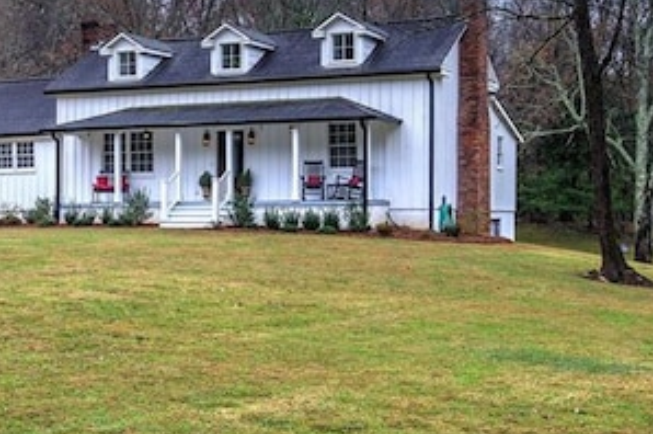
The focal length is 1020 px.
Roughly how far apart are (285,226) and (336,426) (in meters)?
19.9

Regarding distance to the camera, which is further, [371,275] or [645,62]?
[645,62]

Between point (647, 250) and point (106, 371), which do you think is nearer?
point (106, 371)

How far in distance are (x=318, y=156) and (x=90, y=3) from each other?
26.9m

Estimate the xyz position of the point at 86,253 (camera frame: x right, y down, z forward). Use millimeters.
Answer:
(-4134, 622, 17394)

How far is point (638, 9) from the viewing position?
34753 mm

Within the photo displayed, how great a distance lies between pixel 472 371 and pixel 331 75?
20.7m

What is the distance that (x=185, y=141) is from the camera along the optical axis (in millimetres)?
30446

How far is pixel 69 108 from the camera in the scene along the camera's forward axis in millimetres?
32508

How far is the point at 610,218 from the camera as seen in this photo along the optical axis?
2035cm

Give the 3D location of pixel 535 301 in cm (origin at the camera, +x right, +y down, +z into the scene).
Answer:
(296, 119, 1486)

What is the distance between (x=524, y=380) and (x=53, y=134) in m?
24.9

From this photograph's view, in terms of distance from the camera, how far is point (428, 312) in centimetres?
1282

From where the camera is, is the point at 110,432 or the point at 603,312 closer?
the point at 110,432

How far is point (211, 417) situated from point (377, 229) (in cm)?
1965

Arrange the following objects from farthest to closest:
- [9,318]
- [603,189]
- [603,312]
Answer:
[603,189]
[603,312]
[9,318]

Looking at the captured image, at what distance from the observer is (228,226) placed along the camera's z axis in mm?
27706

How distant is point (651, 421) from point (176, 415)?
136 inches

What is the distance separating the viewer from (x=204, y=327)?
416 inches

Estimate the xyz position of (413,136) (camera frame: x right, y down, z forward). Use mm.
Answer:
(2350, -2201, 28193)

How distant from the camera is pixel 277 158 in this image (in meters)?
29.4

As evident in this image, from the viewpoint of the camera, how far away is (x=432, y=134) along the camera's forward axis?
27930 millimetres

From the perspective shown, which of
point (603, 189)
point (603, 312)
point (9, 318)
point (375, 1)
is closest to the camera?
point (9, 318)
